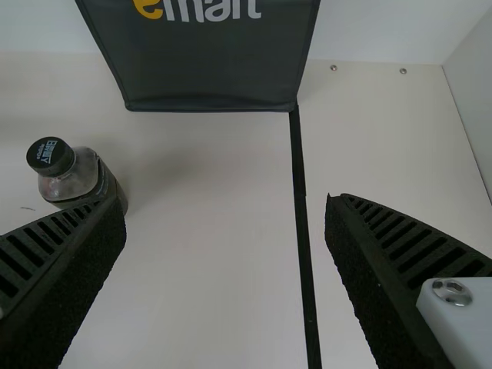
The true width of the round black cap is 39 mm.
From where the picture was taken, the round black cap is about 300 mm away.
